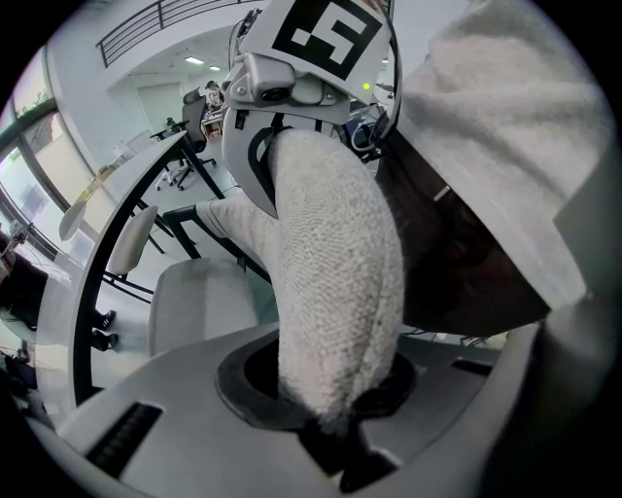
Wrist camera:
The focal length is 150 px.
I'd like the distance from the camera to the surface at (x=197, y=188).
About 142.3 cm.
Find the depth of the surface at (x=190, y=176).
Close to 154.9 cm.
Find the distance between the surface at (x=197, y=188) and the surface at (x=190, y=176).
Just about 42.0 cm.
